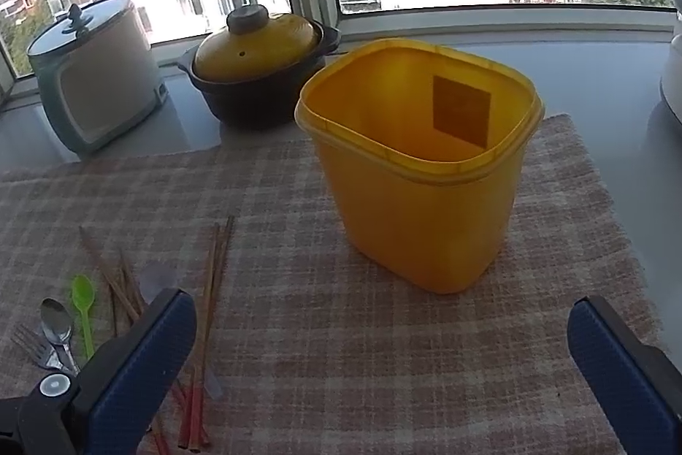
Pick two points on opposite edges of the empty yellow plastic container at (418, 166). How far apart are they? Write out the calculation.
True span ≈ 16.6 cm
Opposite edges: (371, 259), (440, 46)
Span in the image = √((440 − 371)² + (259 − 46)²) = 224 px
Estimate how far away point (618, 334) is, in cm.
8.3
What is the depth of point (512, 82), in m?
0.284
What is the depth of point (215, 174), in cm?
44.9
